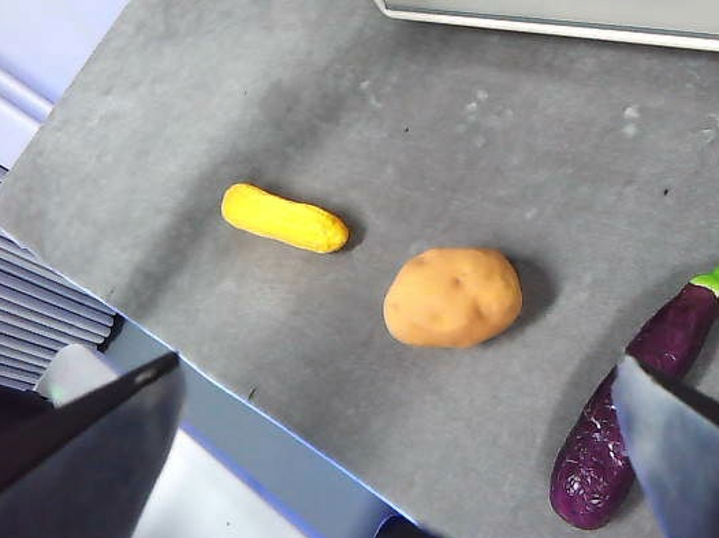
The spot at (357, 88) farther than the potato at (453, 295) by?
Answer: 199 mm
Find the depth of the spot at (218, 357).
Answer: 521 mm
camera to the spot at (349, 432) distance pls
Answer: 431 mm
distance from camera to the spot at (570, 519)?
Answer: 314 mm
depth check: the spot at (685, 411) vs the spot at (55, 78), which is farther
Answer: The spot at (55, 78)
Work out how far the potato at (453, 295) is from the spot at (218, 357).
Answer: 239 mm
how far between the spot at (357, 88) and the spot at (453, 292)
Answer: 275 mm
